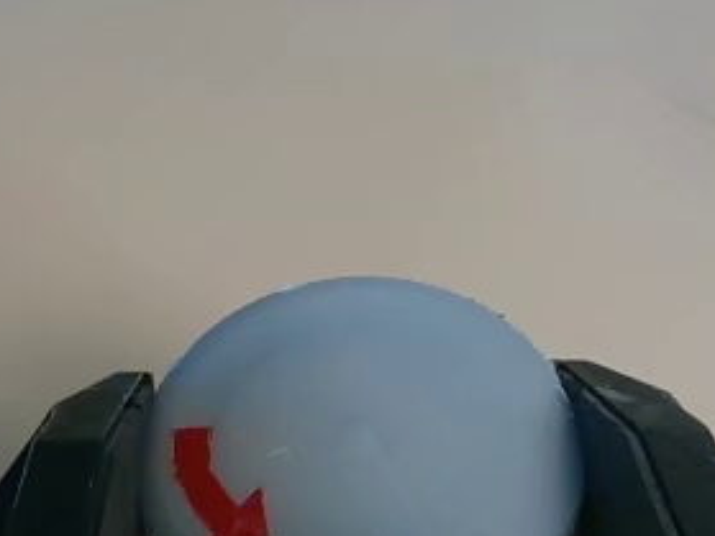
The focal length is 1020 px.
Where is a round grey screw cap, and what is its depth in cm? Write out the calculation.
Location: (360, 475)
Edge pixels: (144, 482), (580, 482)
Size in the image = 580 - 144 = 436 px
Actual size ≈ 5.0 cm
Distance from the camera = focal length × actual size / size in the image = 1020 × 5.0 / 436 = 11.7 cm
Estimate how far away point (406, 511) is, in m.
0.110
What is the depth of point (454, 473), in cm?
11.4
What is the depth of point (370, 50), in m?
0.481
